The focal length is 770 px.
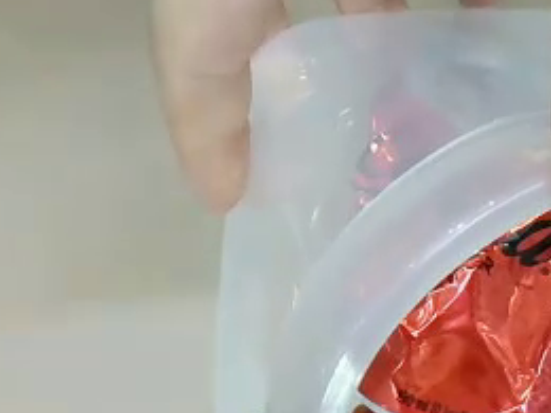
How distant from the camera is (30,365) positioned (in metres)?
0.372

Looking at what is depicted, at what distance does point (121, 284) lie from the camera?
0.366 m

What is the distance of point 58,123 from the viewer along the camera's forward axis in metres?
0.308

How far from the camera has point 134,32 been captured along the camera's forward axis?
30.0 cm

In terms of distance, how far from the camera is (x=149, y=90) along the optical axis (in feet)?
1.037

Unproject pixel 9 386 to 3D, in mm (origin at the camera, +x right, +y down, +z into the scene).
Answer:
(-138, 92, 375)

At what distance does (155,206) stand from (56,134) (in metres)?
0.061

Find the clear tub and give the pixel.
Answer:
[407, 212]

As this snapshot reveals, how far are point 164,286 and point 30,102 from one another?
0.121 m

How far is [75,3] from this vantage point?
283 mm

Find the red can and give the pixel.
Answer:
(513, 373)

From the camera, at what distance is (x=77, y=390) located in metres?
0.394

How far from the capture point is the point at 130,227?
0.349 m

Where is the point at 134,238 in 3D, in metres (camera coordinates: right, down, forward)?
(-0.065, 0.014, 0.353)
